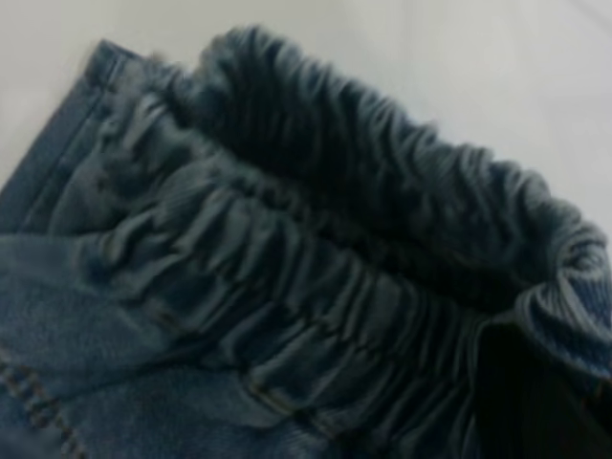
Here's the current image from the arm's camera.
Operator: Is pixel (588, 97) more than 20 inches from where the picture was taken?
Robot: no
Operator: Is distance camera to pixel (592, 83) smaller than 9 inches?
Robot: no
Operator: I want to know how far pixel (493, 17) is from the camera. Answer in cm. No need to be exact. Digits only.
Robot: 33
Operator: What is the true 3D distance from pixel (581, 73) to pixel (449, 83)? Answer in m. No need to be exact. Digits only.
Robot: 0.08
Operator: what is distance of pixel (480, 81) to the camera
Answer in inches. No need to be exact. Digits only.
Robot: 13
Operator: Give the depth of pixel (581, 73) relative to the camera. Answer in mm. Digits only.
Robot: 332
